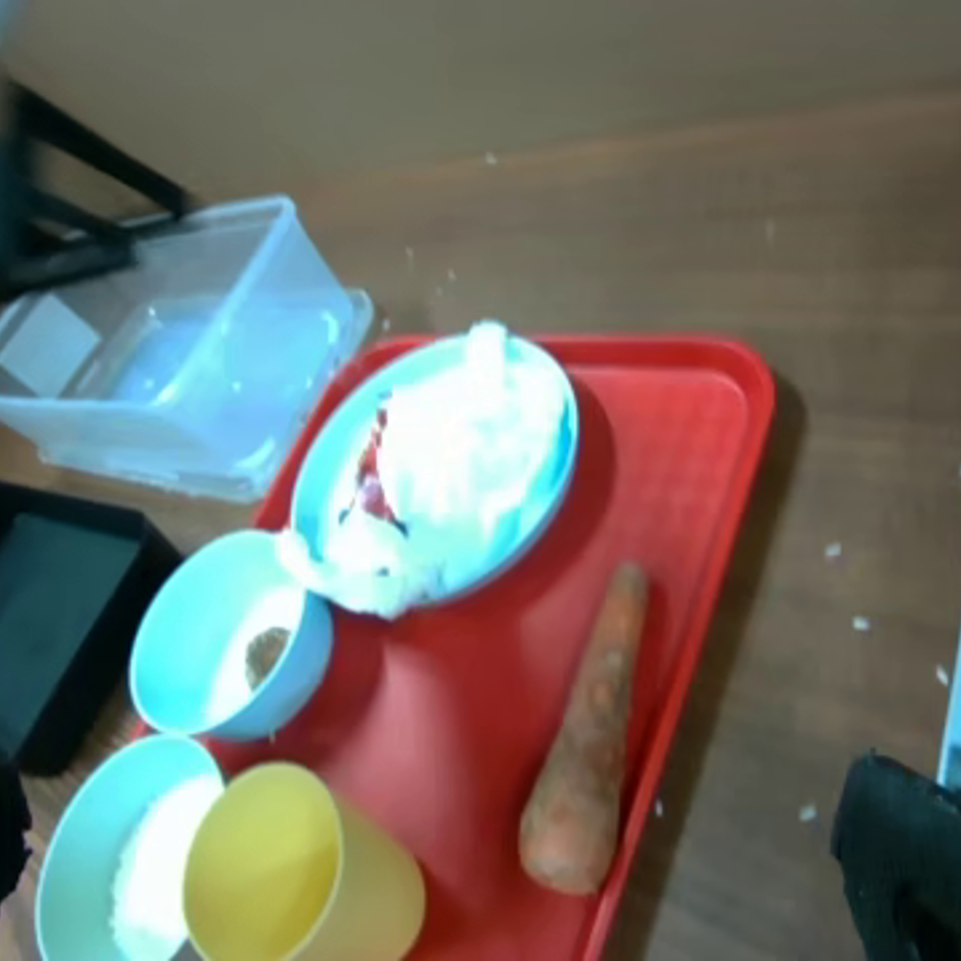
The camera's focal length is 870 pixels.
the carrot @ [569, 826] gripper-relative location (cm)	right by 5.3 / down by 18.3 / forward by 17.0
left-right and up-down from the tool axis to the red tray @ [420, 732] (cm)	left by 0.5 / down by 21.6
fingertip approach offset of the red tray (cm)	26.0
